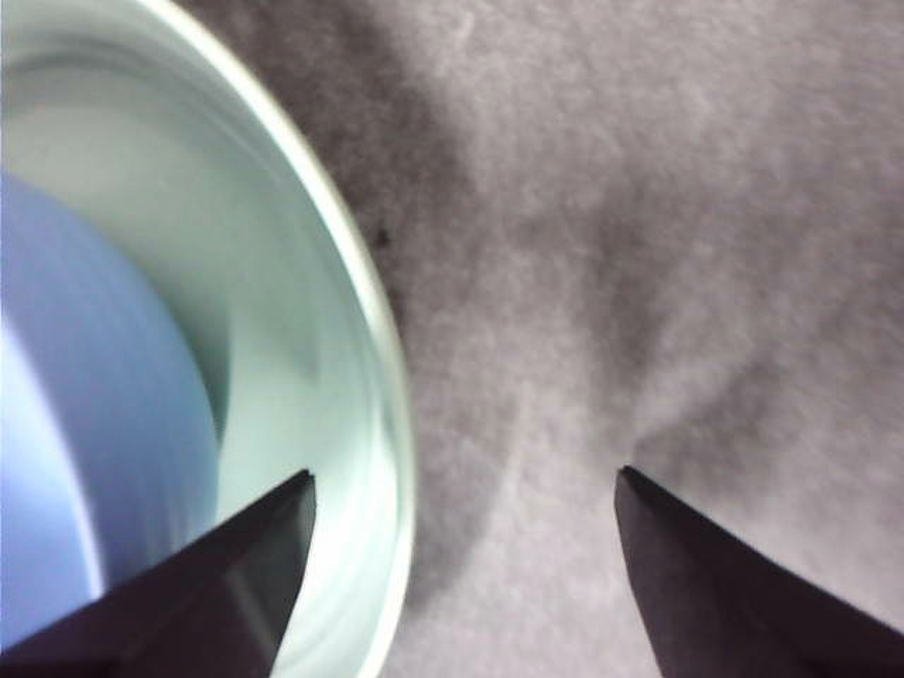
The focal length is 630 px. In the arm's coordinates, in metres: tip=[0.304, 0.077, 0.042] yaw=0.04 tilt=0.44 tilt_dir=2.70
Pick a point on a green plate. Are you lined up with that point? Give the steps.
Green plate: at (304, 302)
Going straight down, the gripper lands at: (495, 462)
Gap right in the picture ≈ -0.046 m
Gap up in the picture ≈ 0.033 m
Picture right, in the arm's axes = (cos(yaw), sin(yaw)) = (cos(0.04), sin(0.04)) = (0.999, 0.040)
Picture up, in the arm's axes = (-sin(yaw), cos(yaw)) = (-0.040, 0.999)
Move = gap right × picture right + gap up × picture up = -0.046 × (0.999, 0.040) + 0.033 × (-0.040, 0.999) = (-0.047, 0.031) m
Goal = tip + move = (0.304, 0.077) + (-0.047, 0.031) = (0.257, 0.108) m
Length of the move = √((-0.047)² + 0.031²) = 0.056 m
Lined up (within 0.02 m)? 0.056 ≥ 0.02, so no
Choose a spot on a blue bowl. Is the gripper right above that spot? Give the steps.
Blue bowl: at (85, 425)
Going straight down, the gripper lands at: (495, 462)
Gap right in the picture ≈ -0.040 m
Gap up in the picture ≈ 0.022 m
Picture right, in the arm's axes = (cos(yaw), sin(yaw)) = (cos(0.04), sin(0.04)) = (0.999, 0.040)
Picture up, in the arm's axes = (-sin(yaw), cos(yaw)) = (-0.040, 0.999)
Move = gap right × picture right + gap up × picture up = -0.040 × (0.999, 0.040) + 0.022 × (-0.040, 0.999) = (-0.041, 0.020) m
Goal = tip + move = (0.304, 0.077) + (-0.041, 0.020) = (0.263, 0.097) m
Length of the move = √((-0.041)² + 0.020²) = 0.046 m
Lined up (within 0.02 m)? 0.046 ≥ 0.02, so no
